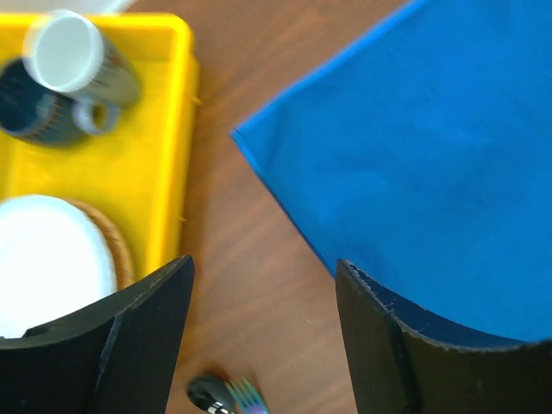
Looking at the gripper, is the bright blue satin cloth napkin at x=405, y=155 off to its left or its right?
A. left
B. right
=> B
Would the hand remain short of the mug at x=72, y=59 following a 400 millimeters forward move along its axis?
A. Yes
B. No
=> B
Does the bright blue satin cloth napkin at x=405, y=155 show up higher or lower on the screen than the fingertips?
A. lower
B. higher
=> B
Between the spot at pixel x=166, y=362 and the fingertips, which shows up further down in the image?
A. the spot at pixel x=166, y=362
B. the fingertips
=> A
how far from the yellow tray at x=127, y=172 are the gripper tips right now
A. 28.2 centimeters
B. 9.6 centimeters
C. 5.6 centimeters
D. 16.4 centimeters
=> A
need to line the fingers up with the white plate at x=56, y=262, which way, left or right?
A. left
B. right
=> A
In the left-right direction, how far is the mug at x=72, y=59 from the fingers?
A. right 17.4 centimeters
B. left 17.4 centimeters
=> B
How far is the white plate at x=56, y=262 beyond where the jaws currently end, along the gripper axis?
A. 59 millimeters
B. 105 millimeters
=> B
